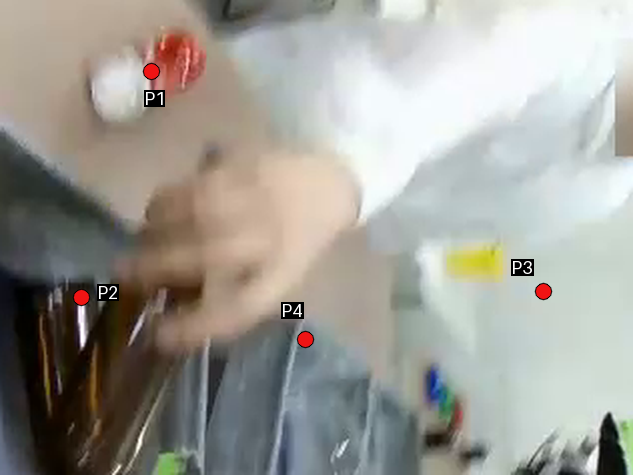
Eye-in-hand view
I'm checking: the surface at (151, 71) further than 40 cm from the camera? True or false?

true

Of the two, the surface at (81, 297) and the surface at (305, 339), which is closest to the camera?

Pretty sure it's the surface at (81, 297).

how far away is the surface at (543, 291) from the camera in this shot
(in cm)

Its depth is about 417.9 cm.

